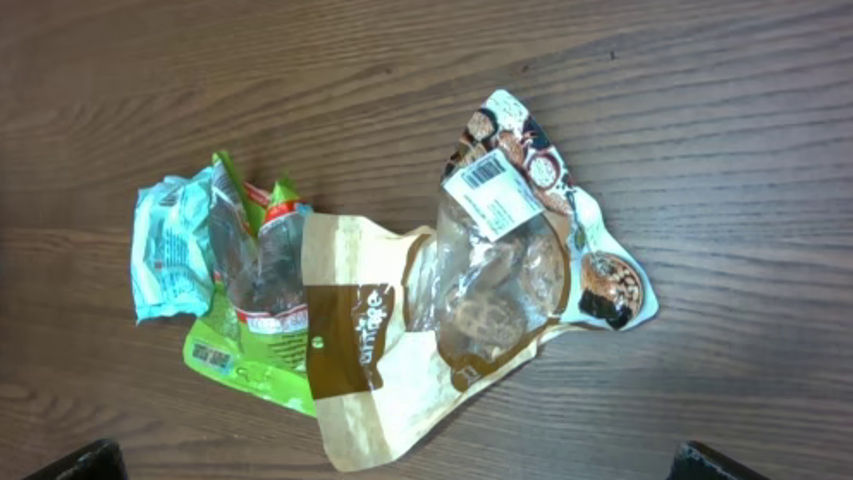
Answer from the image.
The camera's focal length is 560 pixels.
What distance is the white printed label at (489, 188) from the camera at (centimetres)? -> About 31.5cm from the camera.
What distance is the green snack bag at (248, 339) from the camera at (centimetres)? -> About 38.4cm from the camera.
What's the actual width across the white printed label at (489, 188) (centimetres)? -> Approximately 3.7cm.
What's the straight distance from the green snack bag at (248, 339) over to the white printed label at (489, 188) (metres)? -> Roughly 0.194m.
